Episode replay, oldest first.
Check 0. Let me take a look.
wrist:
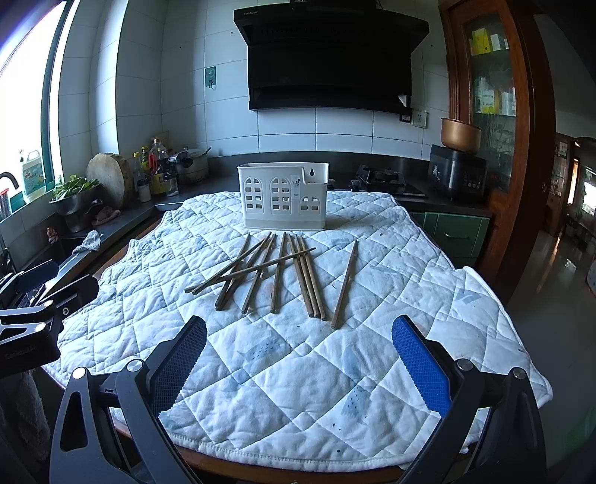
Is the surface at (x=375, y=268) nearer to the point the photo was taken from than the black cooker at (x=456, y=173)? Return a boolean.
true

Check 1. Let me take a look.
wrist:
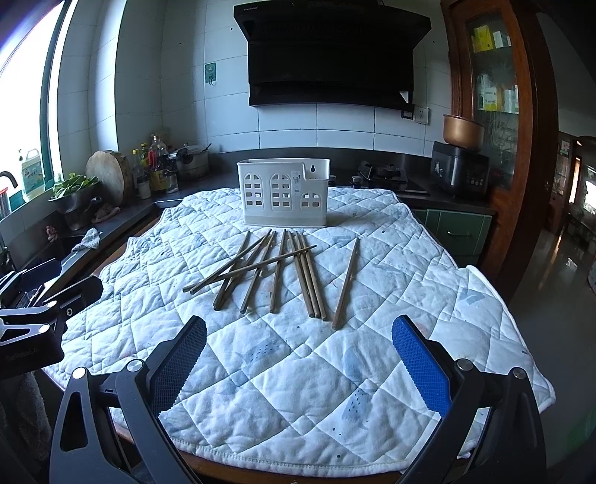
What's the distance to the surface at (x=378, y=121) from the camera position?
approx. 109.4 centimetres

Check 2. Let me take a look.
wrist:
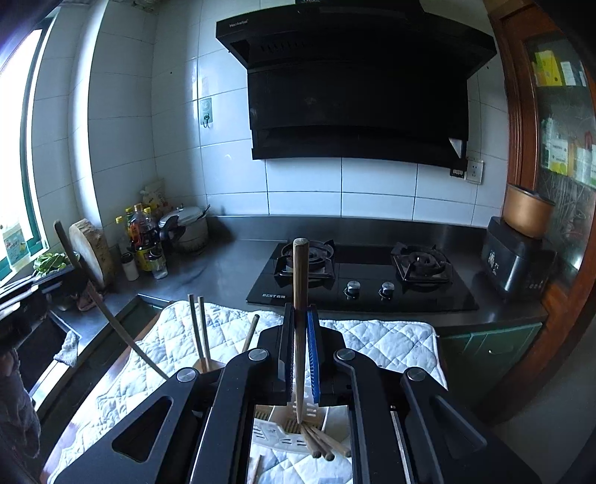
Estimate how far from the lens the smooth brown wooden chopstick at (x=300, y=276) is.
approx. 10.7 centimetres

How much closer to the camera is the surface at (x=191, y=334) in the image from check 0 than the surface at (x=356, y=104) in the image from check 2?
59.9 centimetres

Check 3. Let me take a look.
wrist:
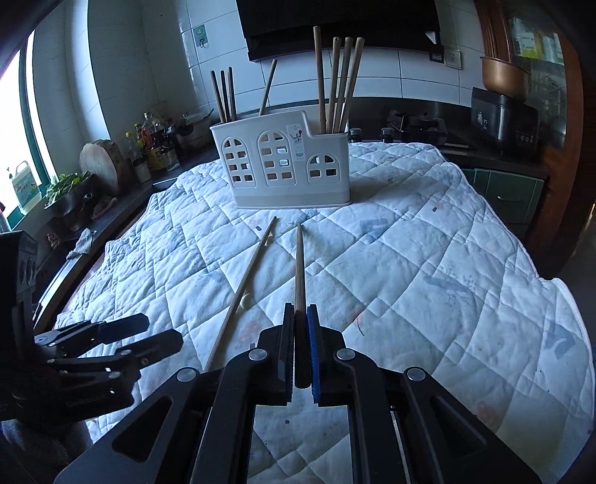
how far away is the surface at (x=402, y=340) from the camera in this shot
approx. 16.2 centimetres

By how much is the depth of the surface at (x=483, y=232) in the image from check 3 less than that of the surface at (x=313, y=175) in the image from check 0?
27.1 centimetres

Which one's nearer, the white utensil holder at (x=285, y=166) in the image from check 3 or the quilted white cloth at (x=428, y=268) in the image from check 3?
the quilted white cloth

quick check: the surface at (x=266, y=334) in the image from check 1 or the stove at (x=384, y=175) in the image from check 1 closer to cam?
the surface at (x=266, y=334) in the image from check 1

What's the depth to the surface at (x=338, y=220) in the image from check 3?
approx. 30.1 centimetres

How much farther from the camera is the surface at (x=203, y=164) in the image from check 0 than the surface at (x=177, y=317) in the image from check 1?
86.5 centimetres

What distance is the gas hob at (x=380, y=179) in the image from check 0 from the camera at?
approx. 99.2 centimetres

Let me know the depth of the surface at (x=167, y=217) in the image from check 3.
approx. 41.5 centimetres

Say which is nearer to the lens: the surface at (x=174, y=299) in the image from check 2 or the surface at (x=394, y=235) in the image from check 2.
the surface at (x=174, y=299) in the image from check 2

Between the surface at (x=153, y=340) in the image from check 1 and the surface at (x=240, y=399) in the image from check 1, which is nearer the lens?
the surface at (x=240, y=399) in the image from check 1

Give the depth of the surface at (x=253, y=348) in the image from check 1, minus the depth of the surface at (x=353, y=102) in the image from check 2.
-45.2 centimetres

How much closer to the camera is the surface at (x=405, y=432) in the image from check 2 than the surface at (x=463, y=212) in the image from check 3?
22.1 centimetres

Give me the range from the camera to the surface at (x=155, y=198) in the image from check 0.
approx. 94.5 centimetres

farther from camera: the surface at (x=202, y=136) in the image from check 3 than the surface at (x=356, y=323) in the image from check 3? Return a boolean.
true

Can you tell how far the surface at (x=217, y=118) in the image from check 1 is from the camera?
approx. 113.2 centimetres

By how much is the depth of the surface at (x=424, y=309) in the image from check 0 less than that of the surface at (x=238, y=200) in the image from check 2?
77.3 centimetres

